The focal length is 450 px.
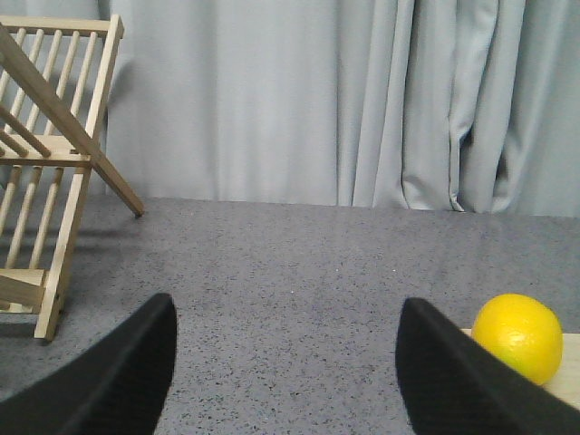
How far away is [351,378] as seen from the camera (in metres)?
0.388

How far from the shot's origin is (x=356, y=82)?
0.671m

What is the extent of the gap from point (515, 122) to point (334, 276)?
15.36 inches

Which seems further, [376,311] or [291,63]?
[291,63]

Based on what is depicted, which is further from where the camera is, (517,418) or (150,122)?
(150,122)

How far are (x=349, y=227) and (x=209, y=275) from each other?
0.231 m

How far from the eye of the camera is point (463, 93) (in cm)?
64.3

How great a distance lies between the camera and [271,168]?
71.8 centimetres

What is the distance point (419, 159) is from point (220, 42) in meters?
0.350

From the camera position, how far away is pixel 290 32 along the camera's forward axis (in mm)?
629

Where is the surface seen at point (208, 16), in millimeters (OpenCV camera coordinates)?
(-114, -255, 629)

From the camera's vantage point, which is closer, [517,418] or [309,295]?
[517,418]

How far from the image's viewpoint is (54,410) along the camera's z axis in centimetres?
6.5

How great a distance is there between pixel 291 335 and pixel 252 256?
0.157 m

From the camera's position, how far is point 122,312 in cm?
45.7

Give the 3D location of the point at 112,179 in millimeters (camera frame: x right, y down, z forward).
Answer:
(-211, -23, 533)

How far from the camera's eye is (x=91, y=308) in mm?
460
